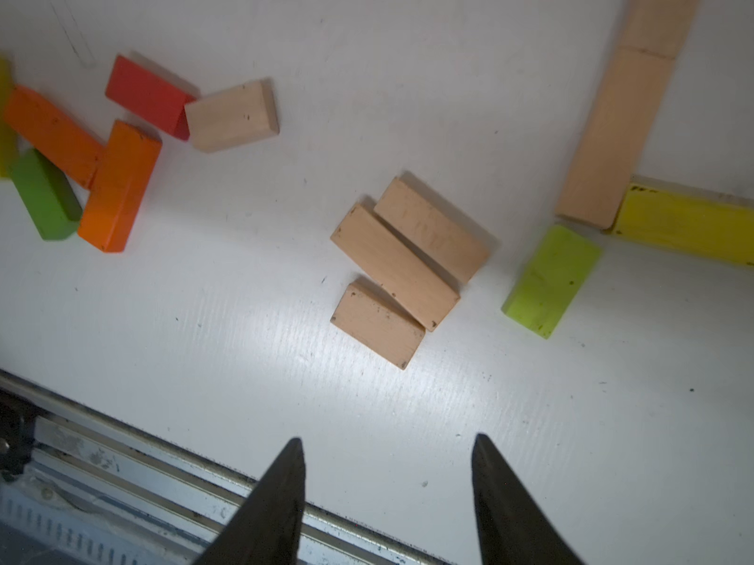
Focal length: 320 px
To fit around the lime plank seen at <552, 281>, the fingers should spread 3.3 cm.
The distance from the loose pale plank seen at <234, 116> to the lime plank seen at <552, 281> is 23.4 cm.
The depth of the yellow plank seen at <707, 230> is 18.0 cm.
The actual distance between the red plank seen at <148, 95> and the yellow plank seen at <707, 230> is close to 36.7 cm.
